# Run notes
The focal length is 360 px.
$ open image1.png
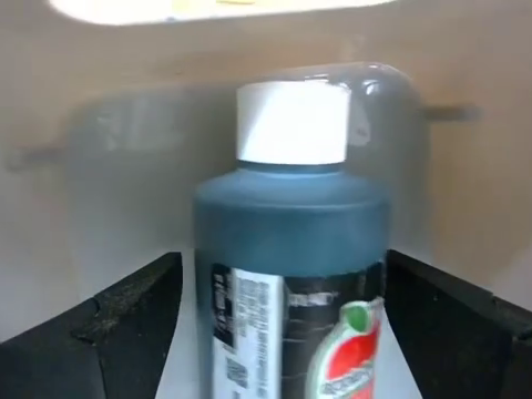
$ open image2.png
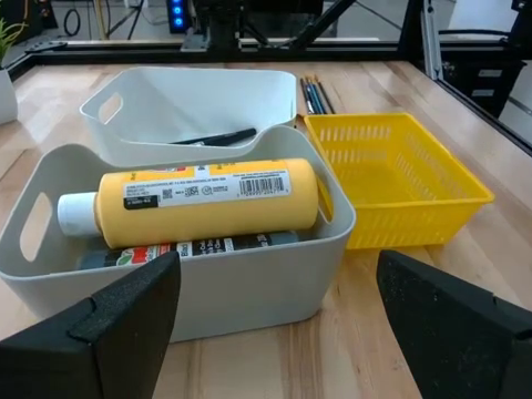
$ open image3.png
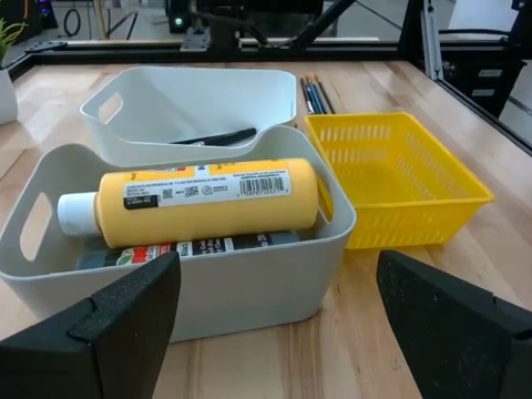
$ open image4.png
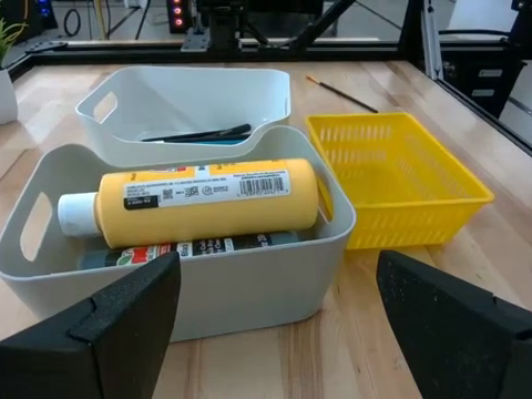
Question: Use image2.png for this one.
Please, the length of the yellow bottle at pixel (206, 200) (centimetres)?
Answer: 16.5

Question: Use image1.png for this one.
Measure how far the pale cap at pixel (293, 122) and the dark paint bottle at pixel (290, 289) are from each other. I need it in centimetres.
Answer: 3.6

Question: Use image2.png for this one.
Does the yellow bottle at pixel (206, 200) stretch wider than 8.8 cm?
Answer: no

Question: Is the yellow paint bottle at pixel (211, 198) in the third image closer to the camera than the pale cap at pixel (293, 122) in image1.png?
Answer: no

